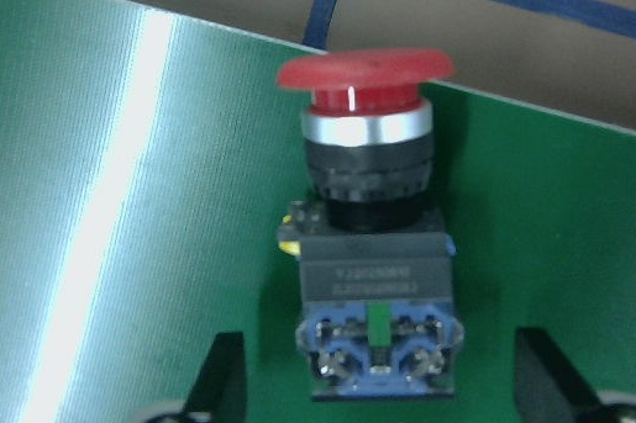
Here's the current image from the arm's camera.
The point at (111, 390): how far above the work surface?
It's 0.000 m up.

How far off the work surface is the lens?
The camera is at 0.152 m.

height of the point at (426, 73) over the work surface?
It's 0.017 m up.

